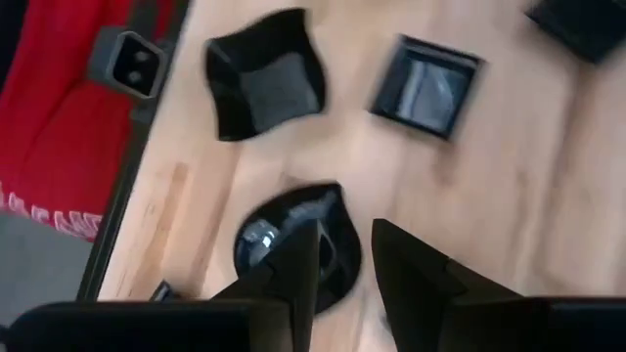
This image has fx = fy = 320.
Say the depth of the round glossy plate at column 340, row 278. Use inches. Reply in plain English.

Around 8.3 inches.

For the log: distance between the round glossy plate at column 340, row 278 and the surface at column 449, row 183 in inches? Reply in plain English.

~3.9 inches

What distance is the surface at column 77, row 32 from the camera at in inches? Reply in plain English.

It's roughly 17.5 inches from the lens.

Verify: the surface at column 377, row 52 has smaller depth from the camera than the surface at column 41, row 178. Answer yes or no.

Yes

Compute the norm of the vector from the surface at column 371, row 316 to the surface at column 377, row 52. Use inches. Reply in plain English.

Somewhere around 7.8 inches.

